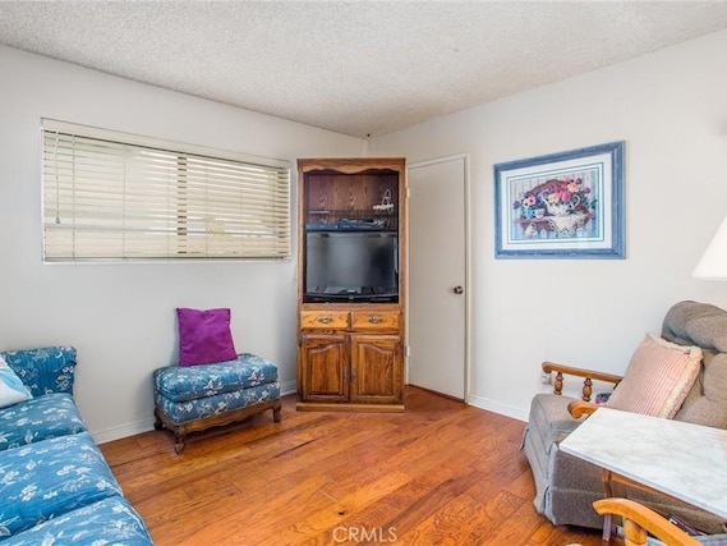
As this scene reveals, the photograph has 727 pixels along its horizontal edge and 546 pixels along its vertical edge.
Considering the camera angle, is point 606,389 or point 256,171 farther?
point 256,171

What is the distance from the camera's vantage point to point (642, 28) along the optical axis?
7.21 feet

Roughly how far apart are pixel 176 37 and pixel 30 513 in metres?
2.34

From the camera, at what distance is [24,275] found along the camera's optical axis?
2399 millimetres

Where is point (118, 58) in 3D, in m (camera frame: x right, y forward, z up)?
(-1.55, 2.46, 1.35)

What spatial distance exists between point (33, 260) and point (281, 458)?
1980mm

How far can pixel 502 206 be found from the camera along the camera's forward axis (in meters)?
3.15

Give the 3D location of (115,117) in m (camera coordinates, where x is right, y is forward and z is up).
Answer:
(-1.72, 2.71, 1.08)

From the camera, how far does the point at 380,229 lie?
11.1 ft

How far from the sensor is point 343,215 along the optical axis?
12.0 ft

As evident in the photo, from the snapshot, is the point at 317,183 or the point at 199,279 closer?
the point at 199,279

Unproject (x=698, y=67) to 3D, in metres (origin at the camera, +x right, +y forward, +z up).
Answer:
(1.92, 2.29, 1.18)

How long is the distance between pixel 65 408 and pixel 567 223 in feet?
10.6

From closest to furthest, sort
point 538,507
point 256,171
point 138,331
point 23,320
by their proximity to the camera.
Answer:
point 538,507 → point 23,320 → point 138,331 → point 256,171

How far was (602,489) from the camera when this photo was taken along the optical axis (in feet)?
5.88

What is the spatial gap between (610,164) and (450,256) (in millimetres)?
1367

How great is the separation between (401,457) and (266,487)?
846 millimetres

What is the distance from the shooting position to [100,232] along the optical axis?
268cm

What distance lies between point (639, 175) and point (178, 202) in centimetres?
320

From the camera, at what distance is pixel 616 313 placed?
2613 mm

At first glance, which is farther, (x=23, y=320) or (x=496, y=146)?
(x=496, y=146)

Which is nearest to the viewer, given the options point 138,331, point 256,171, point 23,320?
point 23,320

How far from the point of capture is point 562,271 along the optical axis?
2852mm
